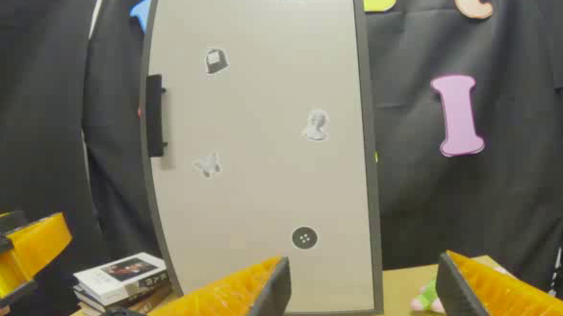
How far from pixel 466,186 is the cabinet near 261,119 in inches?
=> 32.6
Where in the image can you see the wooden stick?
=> Not in view
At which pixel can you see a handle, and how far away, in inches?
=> 156,116, 19.1 inches
